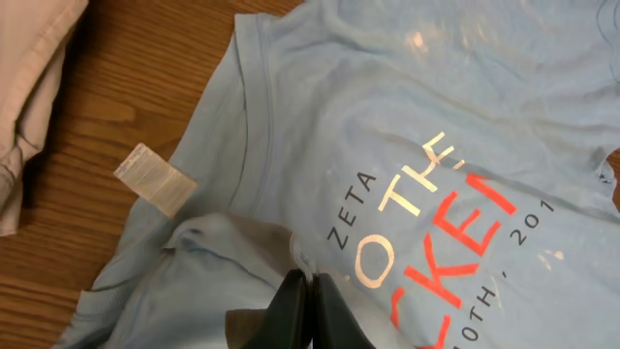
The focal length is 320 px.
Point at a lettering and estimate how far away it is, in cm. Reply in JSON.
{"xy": [373, 284], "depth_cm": 23.2}
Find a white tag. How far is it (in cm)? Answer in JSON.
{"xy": [156, 180], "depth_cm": 20.3}
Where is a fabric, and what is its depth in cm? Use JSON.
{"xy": [37, 22], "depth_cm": 14.3}
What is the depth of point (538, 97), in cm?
25.9
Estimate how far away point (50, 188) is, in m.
0.195
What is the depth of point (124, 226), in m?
0.203
